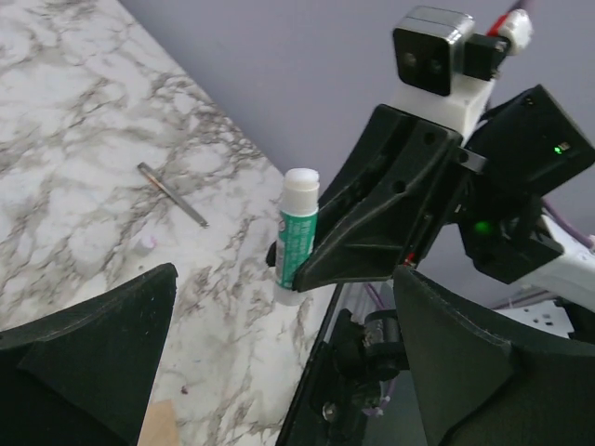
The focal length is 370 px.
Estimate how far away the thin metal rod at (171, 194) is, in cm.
52.7
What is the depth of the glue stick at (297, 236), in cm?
19.0
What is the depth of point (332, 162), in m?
0.740
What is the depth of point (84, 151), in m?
0.476
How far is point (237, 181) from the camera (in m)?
0.652
